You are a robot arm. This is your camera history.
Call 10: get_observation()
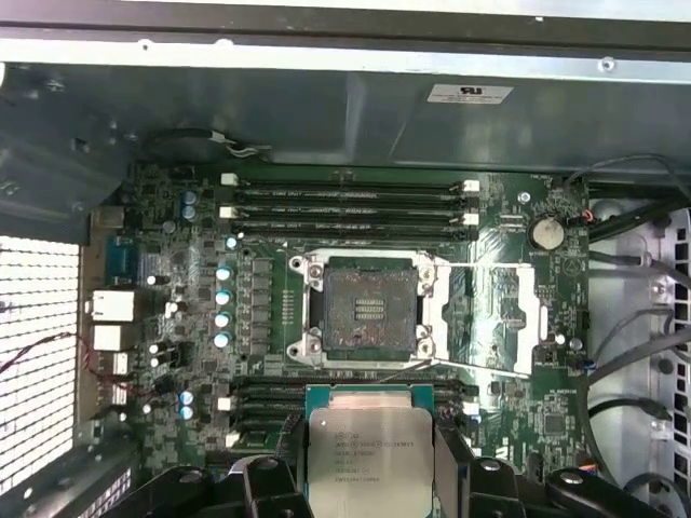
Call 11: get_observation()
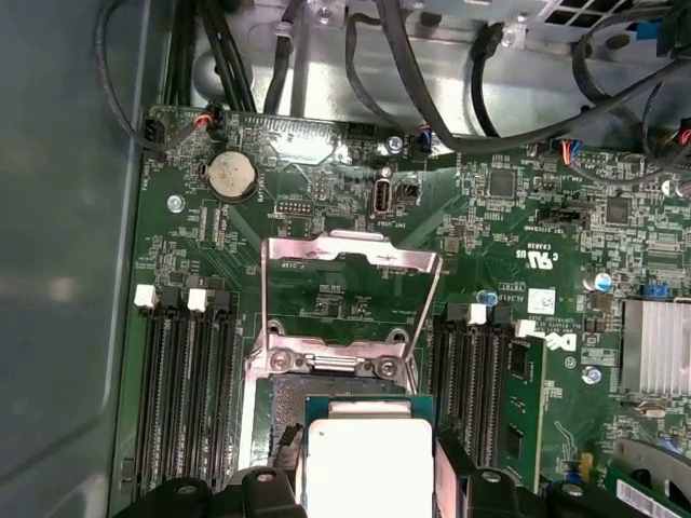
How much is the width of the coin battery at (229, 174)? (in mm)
Roughly 21 mm
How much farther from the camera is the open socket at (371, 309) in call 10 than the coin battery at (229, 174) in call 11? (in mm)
86 mm
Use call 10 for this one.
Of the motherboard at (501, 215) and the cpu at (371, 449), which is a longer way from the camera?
The motherboard
